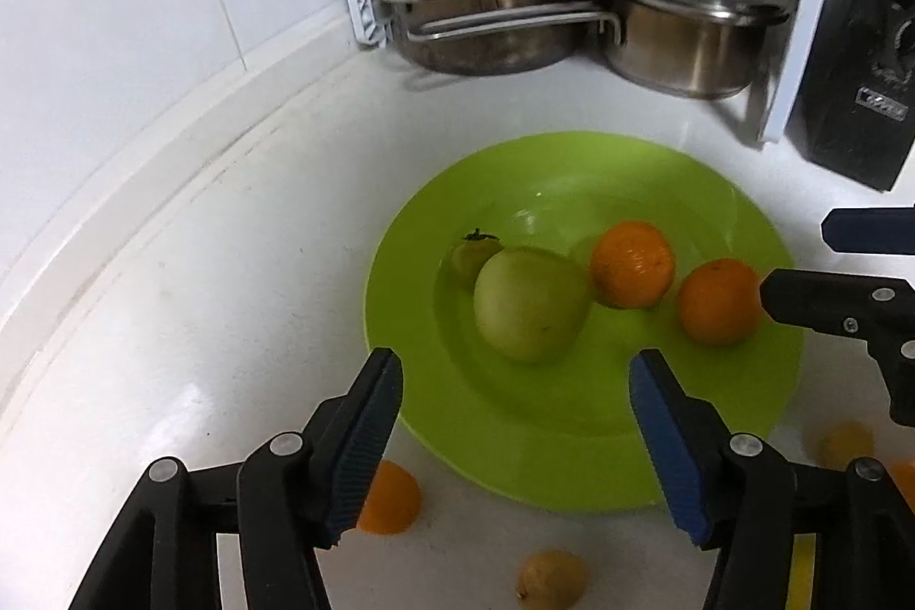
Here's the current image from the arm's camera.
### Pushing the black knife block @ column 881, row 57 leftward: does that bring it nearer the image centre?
yes

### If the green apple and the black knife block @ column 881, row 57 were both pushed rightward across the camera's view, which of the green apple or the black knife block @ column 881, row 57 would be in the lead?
the black knife block

